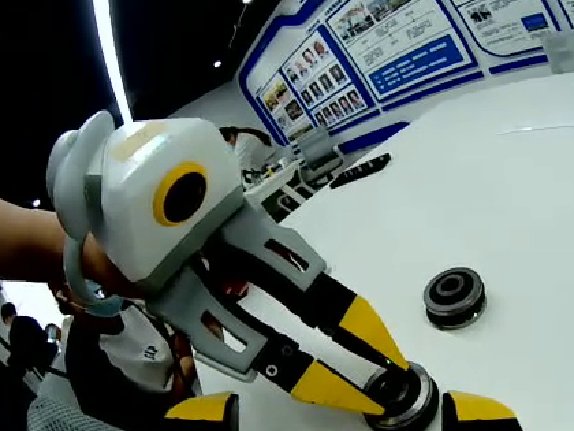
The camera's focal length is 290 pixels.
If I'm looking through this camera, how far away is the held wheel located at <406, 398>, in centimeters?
I'd estimate 11.2 centimeters.

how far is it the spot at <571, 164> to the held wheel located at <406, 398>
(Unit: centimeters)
Estimated: 29.9 centimeters.

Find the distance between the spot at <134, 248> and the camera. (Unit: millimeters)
Depth: 105 millimeters.

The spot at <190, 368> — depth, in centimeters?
It's 58.3 centimeters away.

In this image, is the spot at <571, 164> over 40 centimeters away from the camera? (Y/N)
N

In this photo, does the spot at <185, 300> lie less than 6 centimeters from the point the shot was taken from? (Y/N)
N

